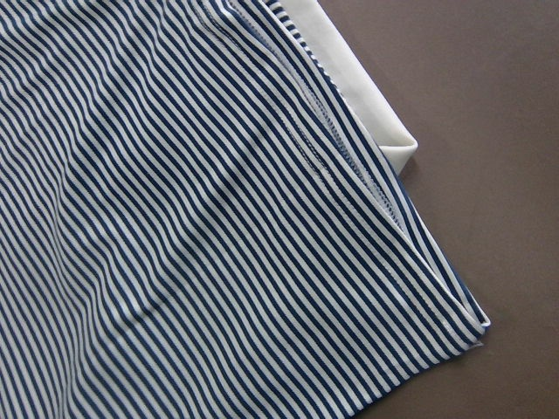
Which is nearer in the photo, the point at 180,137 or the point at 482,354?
the point at 482,354

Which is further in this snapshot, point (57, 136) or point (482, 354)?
point (57, 136)

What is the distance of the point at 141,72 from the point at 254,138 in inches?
3.55

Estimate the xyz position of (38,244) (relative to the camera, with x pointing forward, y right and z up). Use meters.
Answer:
(0.275, -0.165, -0.025)

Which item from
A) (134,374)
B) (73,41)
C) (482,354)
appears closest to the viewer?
(482,354)

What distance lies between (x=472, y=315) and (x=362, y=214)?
85mm

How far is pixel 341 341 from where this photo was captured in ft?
0.778

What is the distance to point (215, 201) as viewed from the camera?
255mm

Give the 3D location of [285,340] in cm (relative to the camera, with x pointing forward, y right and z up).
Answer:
(24.1, 0.3, -7.9)

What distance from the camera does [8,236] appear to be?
0.911 feet

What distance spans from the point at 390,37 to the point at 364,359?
19.5cm

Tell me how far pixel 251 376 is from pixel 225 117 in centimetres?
16.1

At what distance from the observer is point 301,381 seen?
0.240 m

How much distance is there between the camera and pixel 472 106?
23.9cm

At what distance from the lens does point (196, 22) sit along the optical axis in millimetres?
253

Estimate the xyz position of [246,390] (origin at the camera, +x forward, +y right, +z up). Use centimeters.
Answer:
(24.4, -2.1, -11.0)

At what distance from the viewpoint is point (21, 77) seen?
11.16 inches

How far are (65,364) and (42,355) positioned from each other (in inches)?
0.72

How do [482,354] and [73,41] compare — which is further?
[73,41]

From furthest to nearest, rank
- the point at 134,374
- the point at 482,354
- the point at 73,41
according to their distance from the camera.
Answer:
the point at 73,41 → the point at 134,374 → the point at 482,354

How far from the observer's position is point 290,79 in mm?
248

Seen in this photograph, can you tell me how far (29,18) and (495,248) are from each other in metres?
0.343

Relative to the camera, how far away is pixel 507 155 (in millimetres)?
234
